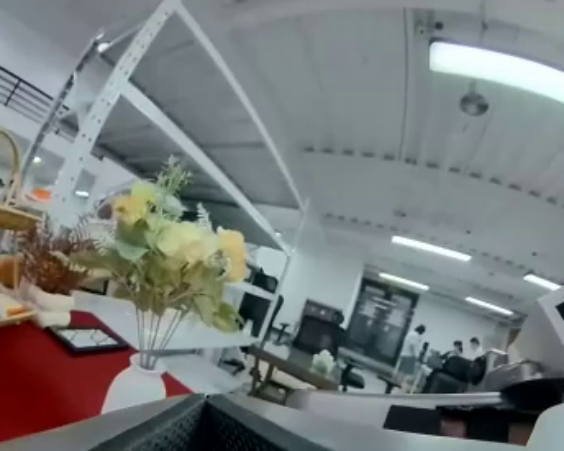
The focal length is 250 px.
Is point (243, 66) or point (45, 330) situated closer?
point (45, 330)

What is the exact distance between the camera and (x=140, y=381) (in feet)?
0.551

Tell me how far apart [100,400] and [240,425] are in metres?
0.320

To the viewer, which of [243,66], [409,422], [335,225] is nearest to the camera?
[409,422]

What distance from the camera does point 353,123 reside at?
8.504 ft

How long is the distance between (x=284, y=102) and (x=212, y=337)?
7.491 ft

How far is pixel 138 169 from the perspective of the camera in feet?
4.162

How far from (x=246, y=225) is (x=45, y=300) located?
1.410 meters

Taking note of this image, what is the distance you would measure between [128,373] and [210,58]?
45.57 inches

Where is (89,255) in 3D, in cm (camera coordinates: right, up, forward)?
(-18.7, -2.3, 19.4)

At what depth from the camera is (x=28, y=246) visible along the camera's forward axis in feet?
1.057

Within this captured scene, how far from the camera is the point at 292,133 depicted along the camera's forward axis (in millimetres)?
2969

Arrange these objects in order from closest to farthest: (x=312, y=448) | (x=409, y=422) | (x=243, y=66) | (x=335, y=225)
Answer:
1. (x=312, y=448)
2. (x=409, y=422)
3. (x=243, y=66)
4. (x=335, y=225)

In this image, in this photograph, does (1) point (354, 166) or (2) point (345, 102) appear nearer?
(2) point (345, 102)

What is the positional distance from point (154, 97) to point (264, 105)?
58.99 inches

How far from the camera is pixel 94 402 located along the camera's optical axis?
0.693 ft

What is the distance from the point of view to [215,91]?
1148 mm

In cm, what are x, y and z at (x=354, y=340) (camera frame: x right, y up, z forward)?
(150.5, -213.6, 462.8)

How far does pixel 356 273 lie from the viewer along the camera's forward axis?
4830 millimetres

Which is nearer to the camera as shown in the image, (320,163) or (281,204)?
(281,204)

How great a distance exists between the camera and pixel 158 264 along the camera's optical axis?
0.207m

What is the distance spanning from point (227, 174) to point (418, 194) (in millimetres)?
2527

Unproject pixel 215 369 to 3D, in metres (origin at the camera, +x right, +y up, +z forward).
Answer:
(-0.535, -1.288, 1.923)
